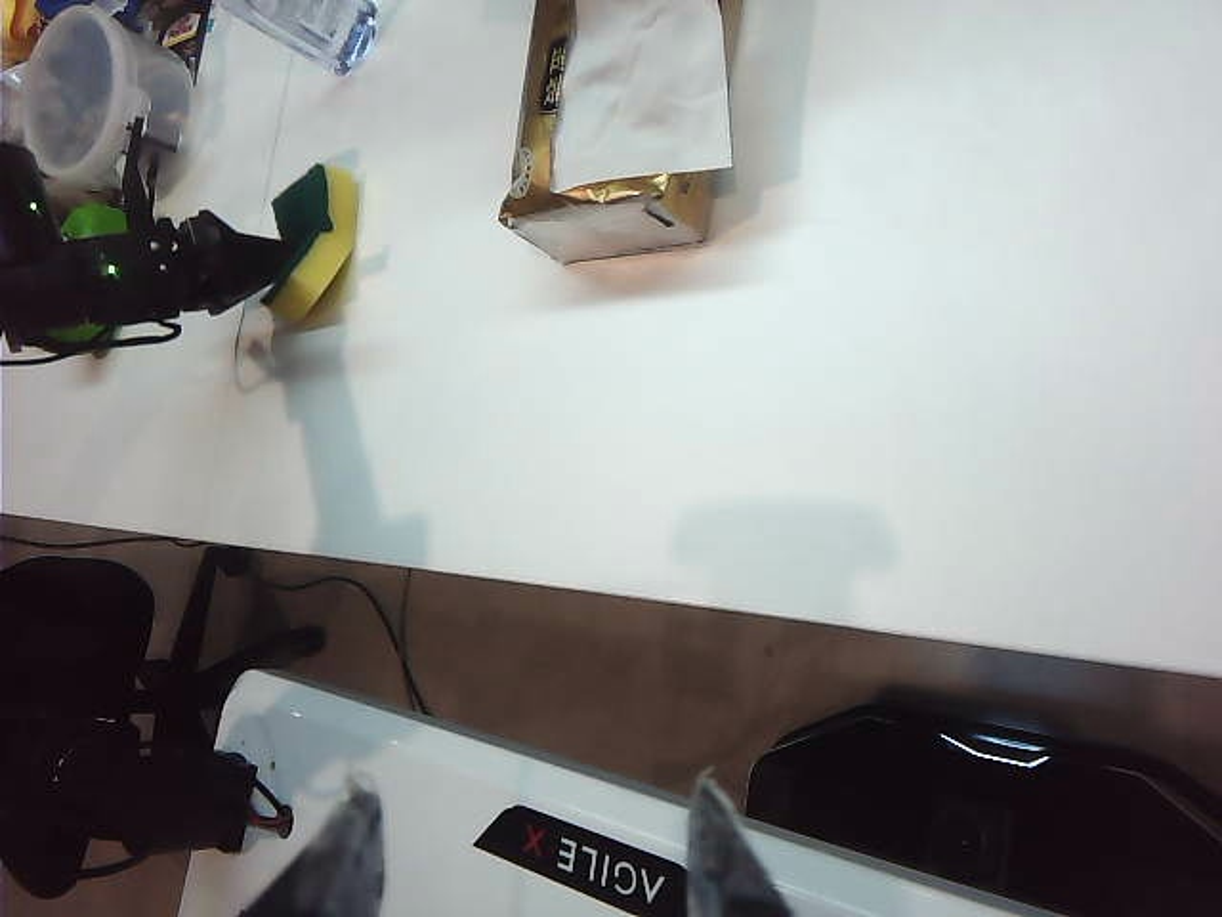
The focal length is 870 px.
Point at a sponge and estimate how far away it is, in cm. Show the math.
Pixel: (316, 209)
Endpoints: (303, 317), (320, 165)
Apparent size = √((320 - 303)² + (317 - 165)²) = 153 px
True size ≈ 10.9 cm
Depth = focal length × true size / apparent size = 870 × 10.9 / 153 = 62.0 cm
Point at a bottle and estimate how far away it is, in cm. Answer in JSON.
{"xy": [333, 33], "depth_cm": 65.1}
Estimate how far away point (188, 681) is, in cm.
202.6
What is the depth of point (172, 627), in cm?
223.5
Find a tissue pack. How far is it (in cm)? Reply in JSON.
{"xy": [631, 214], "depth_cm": 41.2}
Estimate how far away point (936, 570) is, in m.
0.331
